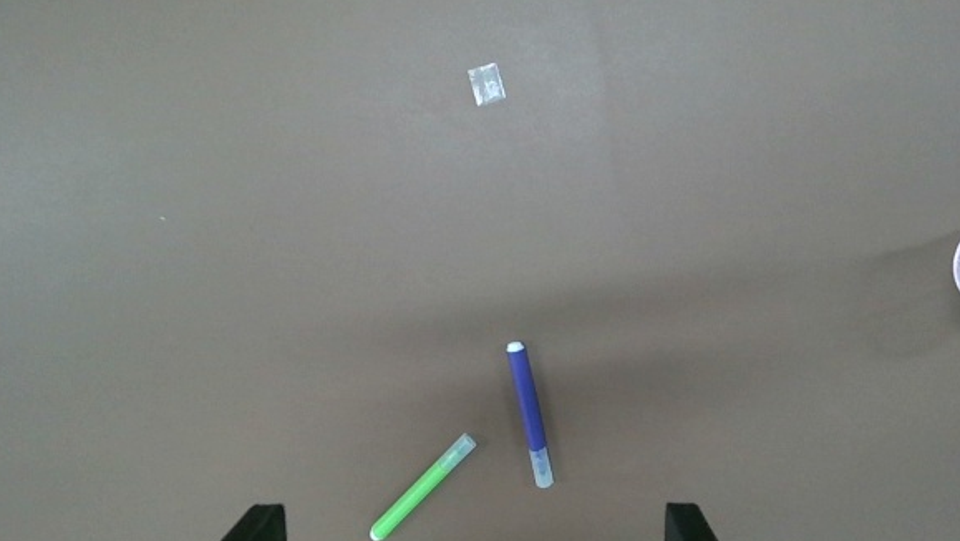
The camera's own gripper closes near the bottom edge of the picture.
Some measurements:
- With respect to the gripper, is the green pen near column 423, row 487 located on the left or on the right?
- Left, judging by the image.
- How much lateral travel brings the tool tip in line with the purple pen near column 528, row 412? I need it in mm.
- Maybe 19 mm to the right.
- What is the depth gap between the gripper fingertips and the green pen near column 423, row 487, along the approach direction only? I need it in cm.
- It's 39.5 cm.
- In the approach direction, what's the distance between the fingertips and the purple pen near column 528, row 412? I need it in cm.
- Estimated 38.5 cm.
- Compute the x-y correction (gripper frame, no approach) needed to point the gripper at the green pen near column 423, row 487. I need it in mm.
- Shift 74 mm to the left and 161 mm down.
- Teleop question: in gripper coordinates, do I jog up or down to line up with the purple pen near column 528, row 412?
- Go down.
